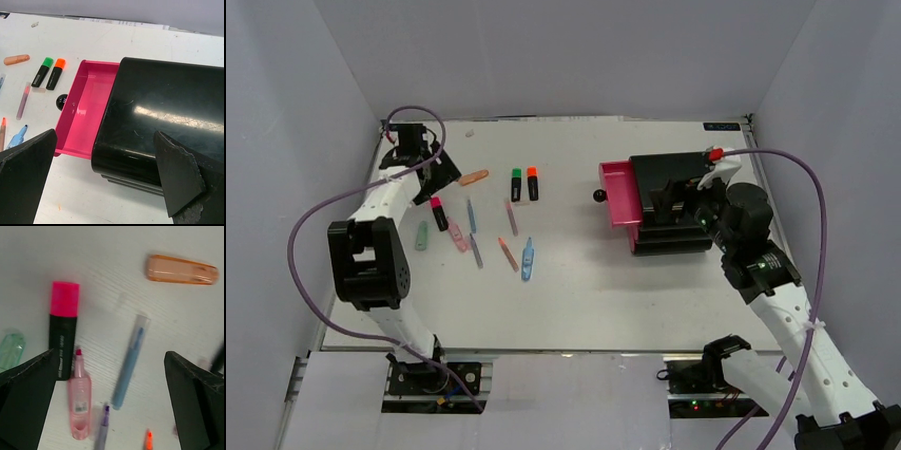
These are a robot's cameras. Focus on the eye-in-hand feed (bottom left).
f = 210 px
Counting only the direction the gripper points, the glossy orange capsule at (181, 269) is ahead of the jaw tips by 0.113 m.
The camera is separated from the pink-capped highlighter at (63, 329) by 0.208 m.
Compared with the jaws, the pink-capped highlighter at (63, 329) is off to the left.
